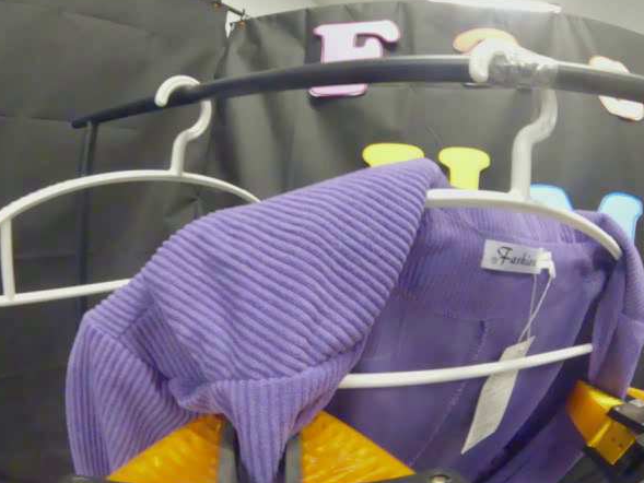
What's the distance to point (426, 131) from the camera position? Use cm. Depth: 94.5 cm.
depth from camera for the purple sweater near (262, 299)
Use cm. 11.3 cm, roughly.
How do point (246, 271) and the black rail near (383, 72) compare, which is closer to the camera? Point (246, 271) is closer to the camera.
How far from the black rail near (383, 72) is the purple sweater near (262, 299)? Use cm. It comes to 18.4 cm.
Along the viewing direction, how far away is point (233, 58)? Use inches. Close to 45.1 in.
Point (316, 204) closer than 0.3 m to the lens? yep
